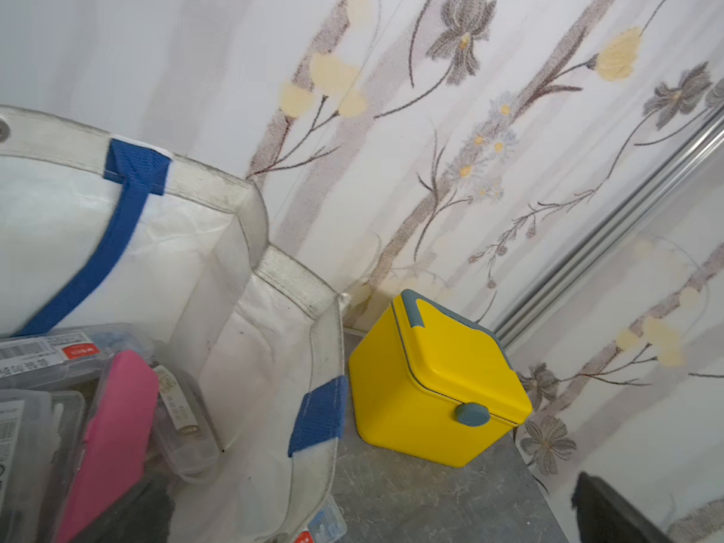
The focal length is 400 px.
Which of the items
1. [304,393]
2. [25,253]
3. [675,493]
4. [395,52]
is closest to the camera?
[304,393]

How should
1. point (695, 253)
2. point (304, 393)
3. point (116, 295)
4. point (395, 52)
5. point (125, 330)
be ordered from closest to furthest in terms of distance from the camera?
point (304, 393), point (116, 295), point (125, 330), point (395, 52), point (695, 253)

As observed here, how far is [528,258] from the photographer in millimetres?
789

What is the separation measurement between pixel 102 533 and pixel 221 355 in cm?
28.0

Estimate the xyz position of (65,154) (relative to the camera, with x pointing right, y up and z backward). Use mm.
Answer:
(-189, 70, -260)

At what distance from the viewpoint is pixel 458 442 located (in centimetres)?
55.1

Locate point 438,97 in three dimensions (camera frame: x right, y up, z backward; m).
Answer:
(0.103, 0.215, -0.522)

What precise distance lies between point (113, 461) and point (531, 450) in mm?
758

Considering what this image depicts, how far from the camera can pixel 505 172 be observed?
637mm

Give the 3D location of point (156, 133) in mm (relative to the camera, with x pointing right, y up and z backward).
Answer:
(-224, 142, -442)

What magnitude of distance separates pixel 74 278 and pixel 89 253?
0.02m

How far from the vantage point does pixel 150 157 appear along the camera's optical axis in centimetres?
27.7

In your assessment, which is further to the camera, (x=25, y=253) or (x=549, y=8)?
(x=549, y=8)

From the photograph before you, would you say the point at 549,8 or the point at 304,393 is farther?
the point at 549,8

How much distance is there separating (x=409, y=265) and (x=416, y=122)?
0.789ft

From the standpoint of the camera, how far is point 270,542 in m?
0.18

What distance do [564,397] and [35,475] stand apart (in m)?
0.80

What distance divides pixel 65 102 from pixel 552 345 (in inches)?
33.88

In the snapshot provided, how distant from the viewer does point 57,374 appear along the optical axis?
29.2 centimetres

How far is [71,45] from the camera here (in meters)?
0.38

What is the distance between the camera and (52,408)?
0.27 m

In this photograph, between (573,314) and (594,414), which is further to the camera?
(573,314)

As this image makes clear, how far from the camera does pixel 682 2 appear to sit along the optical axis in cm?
54.5
